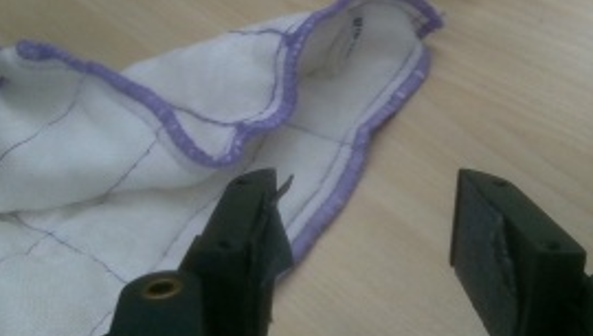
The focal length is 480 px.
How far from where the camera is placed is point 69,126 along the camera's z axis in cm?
18.7

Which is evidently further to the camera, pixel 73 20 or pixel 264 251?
pixel 73 20

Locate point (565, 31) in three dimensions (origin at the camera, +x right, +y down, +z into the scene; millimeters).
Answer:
(128, -65, 219)

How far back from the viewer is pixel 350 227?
0.179m

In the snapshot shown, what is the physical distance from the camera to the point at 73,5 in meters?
0.290

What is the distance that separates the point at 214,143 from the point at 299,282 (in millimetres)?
59

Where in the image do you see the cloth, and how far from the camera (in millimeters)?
[80, 183], 185 millimeters

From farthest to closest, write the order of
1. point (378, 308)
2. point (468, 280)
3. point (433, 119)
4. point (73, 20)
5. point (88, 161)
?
1. point (73, 20)
2. point (433, 119)
3. point (88, 161)
4. point (378, 308)
5. point (468, 280)

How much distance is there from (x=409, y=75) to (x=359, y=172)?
0.057m

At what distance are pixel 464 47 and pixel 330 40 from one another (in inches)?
2.66

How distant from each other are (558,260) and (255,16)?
0.727ft

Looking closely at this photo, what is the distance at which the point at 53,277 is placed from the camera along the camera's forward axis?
17.8 cm

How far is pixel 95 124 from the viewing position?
0.600 feet

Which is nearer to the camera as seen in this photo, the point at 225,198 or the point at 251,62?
the point at 225,198

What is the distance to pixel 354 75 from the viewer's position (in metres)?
0.222

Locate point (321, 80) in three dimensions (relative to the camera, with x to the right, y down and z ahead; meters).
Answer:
(0.012, -0.039, 0.214)

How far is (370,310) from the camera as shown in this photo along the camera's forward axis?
160 mm

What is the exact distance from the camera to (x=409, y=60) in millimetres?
221
